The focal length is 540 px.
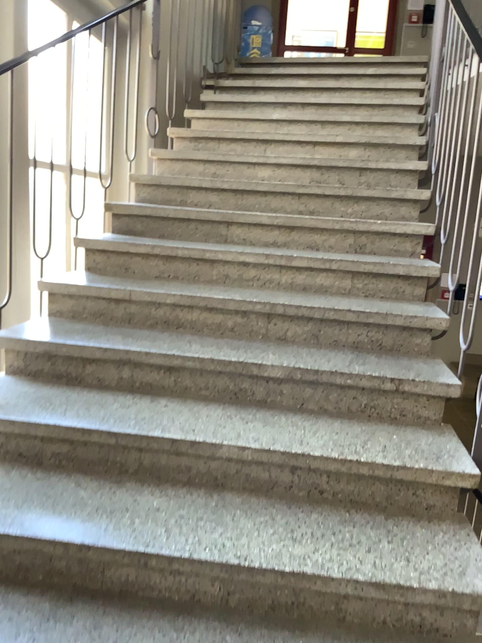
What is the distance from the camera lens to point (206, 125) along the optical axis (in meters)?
3.73

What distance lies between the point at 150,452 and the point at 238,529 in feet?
1.20

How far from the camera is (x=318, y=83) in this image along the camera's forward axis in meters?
4.10

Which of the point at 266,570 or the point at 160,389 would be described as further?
the point at 160,389

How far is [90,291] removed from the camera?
221 centimetres

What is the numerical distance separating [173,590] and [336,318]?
1.11 metres

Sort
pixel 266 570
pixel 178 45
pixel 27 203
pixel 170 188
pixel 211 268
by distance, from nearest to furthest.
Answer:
1. pixel 266 570
2. pixel 27 203
3. pixel 211 268
4. pixel 170 188
5. pixel 178 45

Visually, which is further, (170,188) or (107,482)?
(170,188)

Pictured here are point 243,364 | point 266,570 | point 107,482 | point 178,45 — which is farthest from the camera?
point 178,45

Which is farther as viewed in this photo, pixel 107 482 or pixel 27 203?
pixel 27 203

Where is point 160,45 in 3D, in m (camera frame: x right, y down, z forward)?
(-0.53, -1.78, 3.57)

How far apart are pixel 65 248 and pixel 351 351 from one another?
1.97 m

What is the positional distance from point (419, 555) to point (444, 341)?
2.93ft

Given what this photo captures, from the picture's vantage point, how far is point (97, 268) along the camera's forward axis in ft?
8.09

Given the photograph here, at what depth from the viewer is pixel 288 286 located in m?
2.33

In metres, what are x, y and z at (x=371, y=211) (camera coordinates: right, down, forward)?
(0.66, -0.52, 2.69)

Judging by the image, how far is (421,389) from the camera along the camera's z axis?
1.75 metres

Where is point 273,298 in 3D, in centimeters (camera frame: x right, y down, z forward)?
(13, -6, 212)

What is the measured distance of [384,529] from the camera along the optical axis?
143cm

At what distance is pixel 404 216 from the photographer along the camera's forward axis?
2658 millimetres

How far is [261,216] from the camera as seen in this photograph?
2709 mm

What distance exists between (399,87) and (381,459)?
322 cm

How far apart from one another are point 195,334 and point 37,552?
100 centimetres
